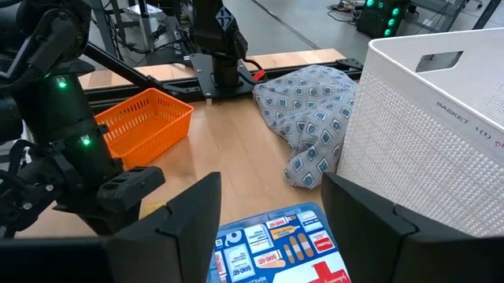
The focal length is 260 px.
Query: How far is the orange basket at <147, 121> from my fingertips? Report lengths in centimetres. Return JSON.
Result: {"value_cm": 44.0}
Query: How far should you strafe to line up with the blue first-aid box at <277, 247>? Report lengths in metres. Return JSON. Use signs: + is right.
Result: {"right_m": 0.019}
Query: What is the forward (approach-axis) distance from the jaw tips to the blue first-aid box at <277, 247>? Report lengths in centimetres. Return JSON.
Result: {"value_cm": 13.0}
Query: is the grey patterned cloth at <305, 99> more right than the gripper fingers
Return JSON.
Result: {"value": true}
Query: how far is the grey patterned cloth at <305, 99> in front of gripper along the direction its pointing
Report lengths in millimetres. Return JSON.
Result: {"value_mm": 389}
